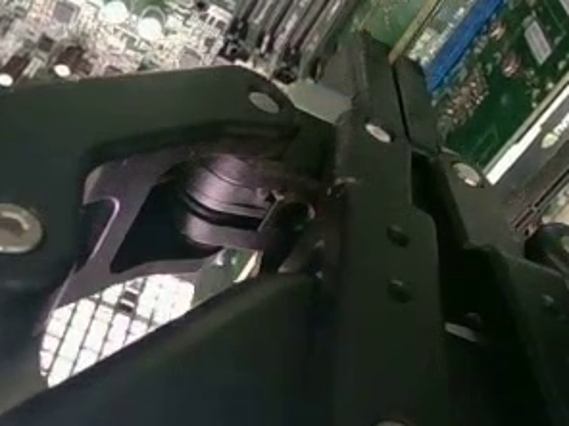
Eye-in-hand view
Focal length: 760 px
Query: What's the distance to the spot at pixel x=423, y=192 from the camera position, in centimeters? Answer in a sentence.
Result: It's roughly 13.2 cm from the lens.
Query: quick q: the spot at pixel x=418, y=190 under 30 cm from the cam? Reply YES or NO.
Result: YES.
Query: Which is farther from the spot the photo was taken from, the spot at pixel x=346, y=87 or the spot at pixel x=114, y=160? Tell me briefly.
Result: The spot at pixel x=346, y=87.
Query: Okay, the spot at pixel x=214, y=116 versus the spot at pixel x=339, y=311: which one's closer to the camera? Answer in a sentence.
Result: The nearer one is the spot at pixel x=339, y=311.
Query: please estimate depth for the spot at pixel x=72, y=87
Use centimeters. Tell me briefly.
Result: Estimated at 9.9 cm.
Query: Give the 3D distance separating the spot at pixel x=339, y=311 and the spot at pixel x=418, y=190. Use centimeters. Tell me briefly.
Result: Approximately 5.7 cm.
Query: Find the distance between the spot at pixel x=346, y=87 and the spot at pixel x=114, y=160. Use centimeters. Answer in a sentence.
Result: My estimate is 6.8 cm.
